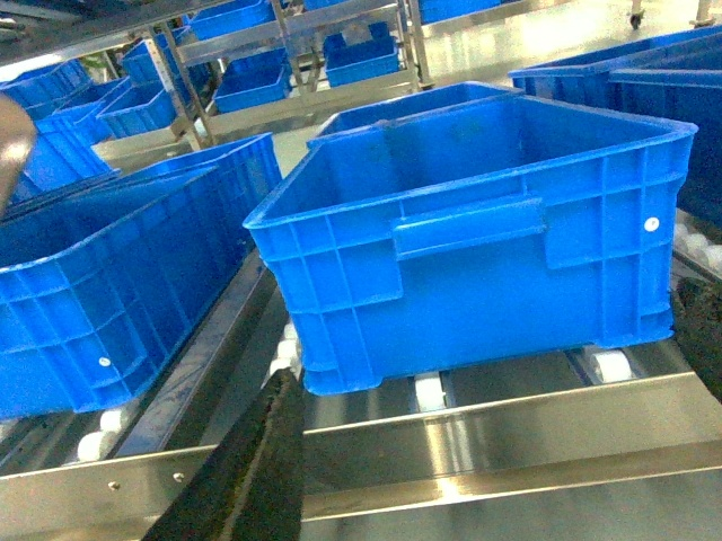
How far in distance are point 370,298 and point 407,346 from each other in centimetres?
6.1

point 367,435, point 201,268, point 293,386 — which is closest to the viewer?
point 293,386

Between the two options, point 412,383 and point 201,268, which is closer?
point 412,383

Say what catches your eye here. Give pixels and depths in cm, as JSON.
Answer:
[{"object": "dark strip", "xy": [243, 475], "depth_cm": 7.1}]

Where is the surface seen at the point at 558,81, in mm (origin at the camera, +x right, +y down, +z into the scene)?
(332, -349, 789)

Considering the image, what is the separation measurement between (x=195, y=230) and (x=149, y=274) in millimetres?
146

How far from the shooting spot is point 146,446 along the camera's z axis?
0.38 m

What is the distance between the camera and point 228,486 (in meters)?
0.07

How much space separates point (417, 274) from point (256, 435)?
281 mm

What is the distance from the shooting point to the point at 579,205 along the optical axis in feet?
1.06

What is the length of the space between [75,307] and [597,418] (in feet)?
1.46

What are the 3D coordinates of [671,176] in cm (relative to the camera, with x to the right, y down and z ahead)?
(20.7, -7.1, 30.8)

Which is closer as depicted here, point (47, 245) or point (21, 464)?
point (21, 464)

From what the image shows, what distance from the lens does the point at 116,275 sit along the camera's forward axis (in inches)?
17.54

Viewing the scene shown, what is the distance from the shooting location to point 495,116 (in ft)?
2.33

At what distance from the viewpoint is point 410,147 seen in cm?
74.4

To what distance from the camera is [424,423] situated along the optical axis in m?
0.34

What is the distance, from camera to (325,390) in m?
0.40
